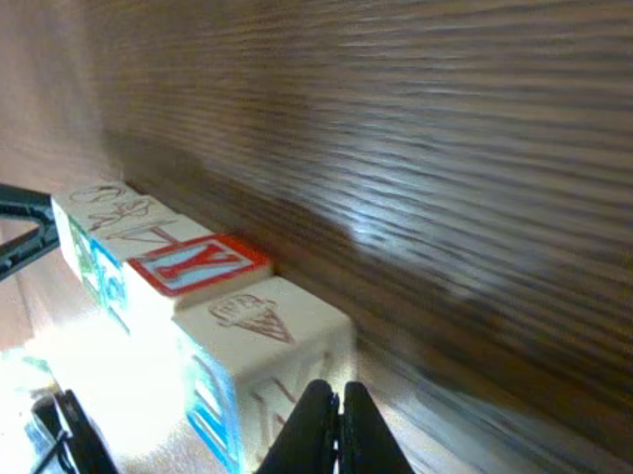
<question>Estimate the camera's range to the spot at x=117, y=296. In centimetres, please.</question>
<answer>13.8</answer>
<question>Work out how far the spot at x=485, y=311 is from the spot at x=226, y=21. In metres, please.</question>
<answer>0.090</answer>
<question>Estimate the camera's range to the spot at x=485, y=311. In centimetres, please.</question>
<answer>7.7</answer>
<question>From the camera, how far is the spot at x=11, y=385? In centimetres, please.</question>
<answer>216.6</answer>
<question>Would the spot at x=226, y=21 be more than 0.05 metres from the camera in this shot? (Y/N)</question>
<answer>Y.</answer>
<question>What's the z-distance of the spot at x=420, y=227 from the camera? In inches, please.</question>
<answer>3.3</answer>
